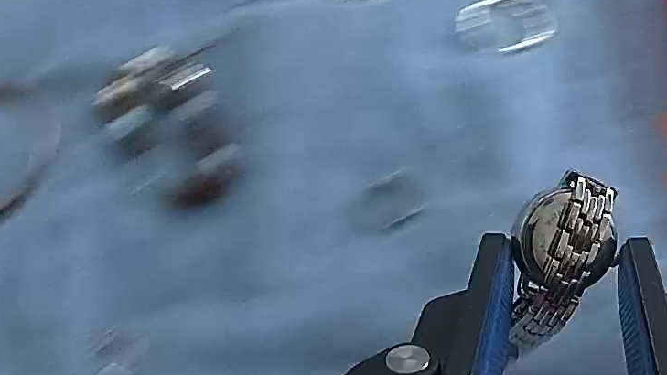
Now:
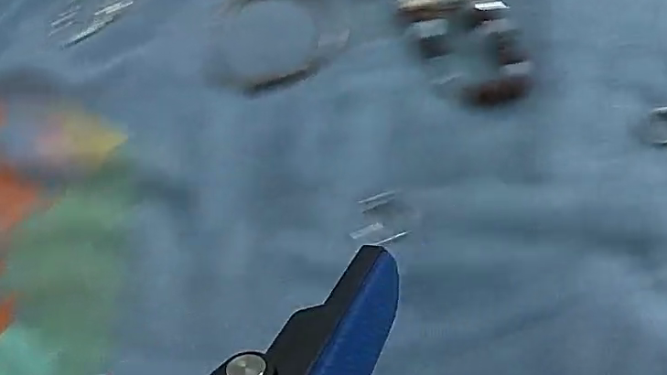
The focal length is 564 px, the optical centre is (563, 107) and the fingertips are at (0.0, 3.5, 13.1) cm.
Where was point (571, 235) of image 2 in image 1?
[292, 356]
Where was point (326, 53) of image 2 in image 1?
[39, 168]
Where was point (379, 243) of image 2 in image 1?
out of view
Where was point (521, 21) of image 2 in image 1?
[222, 93]
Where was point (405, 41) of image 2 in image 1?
[108, 141]
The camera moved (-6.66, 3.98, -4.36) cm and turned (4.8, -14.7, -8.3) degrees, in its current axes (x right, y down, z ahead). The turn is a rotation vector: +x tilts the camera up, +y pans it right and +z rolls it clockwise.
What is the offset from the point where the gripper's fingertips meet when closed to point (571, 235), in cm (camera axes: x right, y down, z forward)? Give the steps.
In image 1: (292, 356)
Lens distortion: too large to triangulate
Depth by eye ≈ 23.0 cm
Right of the camera = (x - centre x) × depth / focal length = (571 - 563) × 23.0 / 564 = 0.3 cm
Down from the camera = (y - centre y) × depth / focal length = (235 - 107) × 23.0 / 564 = 5.2 cm
From the fingertips = (right, down, depth) - fingertips = (0.3, 5.2, 23.0) - (0.0, 3.5, 13.1) = (0.3, 1.7, 9.9) cm
Between the fingers? no
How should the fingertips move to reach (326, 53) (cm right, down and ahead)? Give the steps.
In image 1: (39, 168)
Lens distortion: large, but it has little effect on this depth
Without the rotation = (39, 168) rotated by (-4.8, 14.7, 8.3) degrees = (252, 147)
Shift in y = 147 - 53 = 94 px
Pixels from centre = 147 - 107 = 40 px
Depth = (focal length × move down - pixels from centre × move ahead) / shift = (564 × 3.98 - 40 × (-4.36)) / 94 = (2244.72 - (-174.4)) / 94 = 2419.12 / 94 = 25.7 cm
Right of the camera ≈ -11.5 cm
Down from the camera ≈ -2.6 cm
From the fingertips = (right, down, depth) - fingertips = (-11.5, -2.6, 25.7) - (0.0, 3.5, 13.1) = (-11.5, -6.1, 12.6) cm
Between the fingers? no
